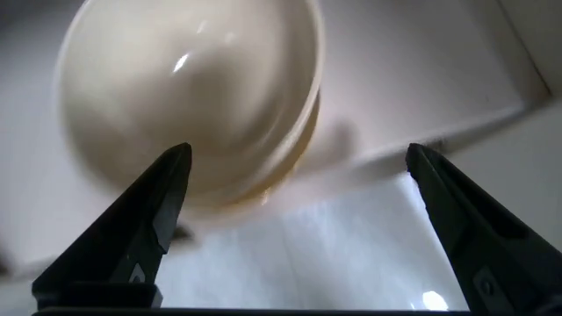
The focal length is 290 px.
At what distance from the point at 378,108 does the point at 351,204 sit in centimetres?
37.9

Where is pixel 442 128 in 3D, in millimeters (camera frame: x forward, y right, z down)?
(198, 111, -20)

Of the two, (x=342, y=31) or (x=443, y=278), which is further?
(x=443, y=278)

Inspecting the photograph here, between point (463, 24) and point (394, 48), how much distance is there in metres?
0.05

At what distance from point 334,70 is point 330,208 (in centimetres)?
39.4

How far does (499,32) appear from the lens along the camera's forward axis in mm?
192

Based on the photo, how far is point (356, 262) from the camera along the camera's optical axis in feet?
1.74

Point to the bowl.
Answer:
[190, 96]

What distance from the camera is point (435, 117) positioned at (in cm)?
19.8

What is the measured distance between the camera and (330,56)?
0.21m

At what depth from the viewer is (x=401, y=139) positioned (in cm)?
20.1

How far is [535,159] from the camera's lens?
0.21 meters

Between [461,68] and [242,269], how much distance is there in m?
0.50

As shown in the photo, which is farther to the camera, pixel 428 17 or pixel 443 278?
pixel 443 278

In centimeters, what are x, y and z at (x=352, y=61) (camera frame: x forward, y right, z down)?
(20.4, 5.1, -6.8)

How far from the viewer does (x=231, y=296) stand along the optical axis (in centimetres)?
55.6

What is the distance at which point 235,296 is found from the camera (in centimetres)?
55.5
